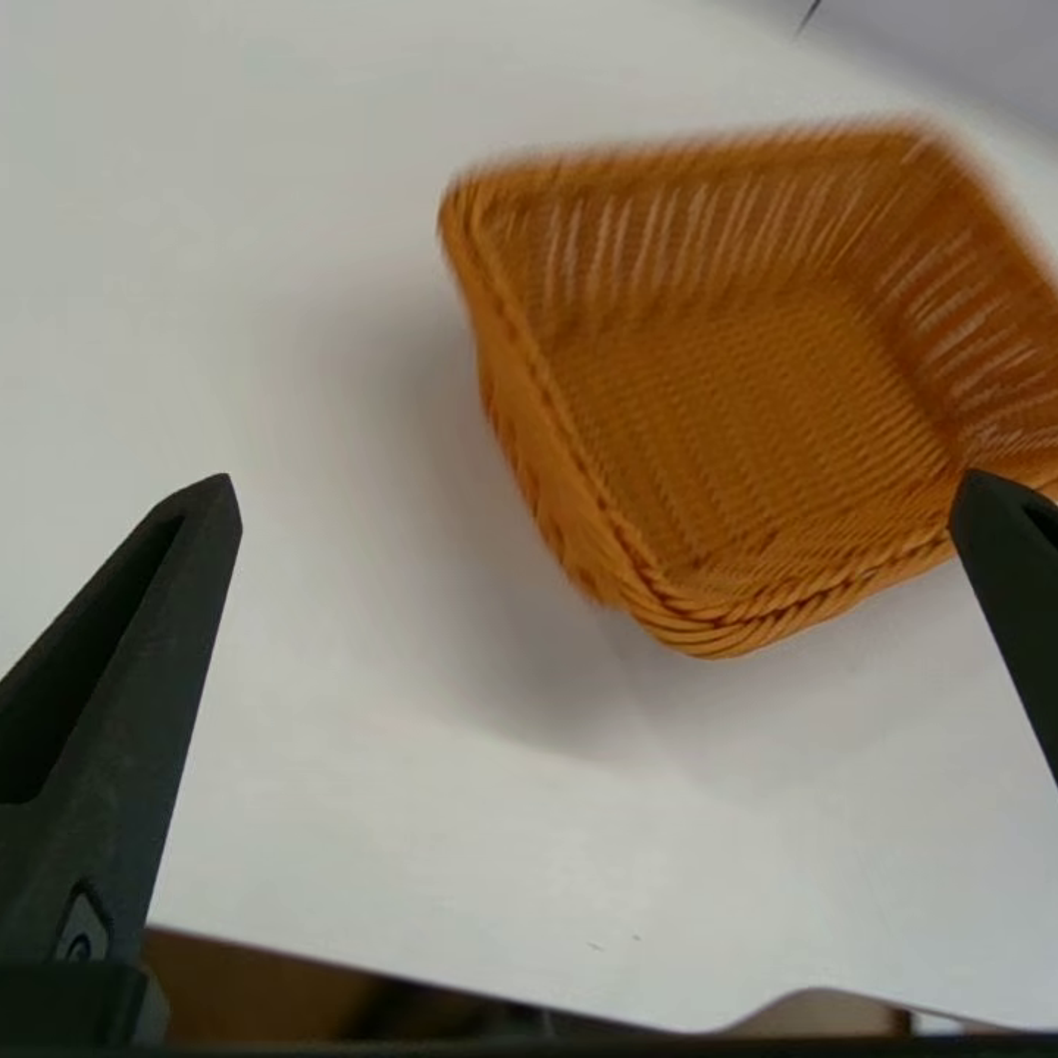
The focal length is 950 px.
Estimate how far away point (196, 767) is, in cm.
30.0
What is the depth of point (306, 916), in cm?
29.7
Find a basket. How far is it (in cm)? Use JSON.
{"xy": [776, 369], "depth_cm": 44.7}
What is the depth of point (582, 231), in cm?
37.0
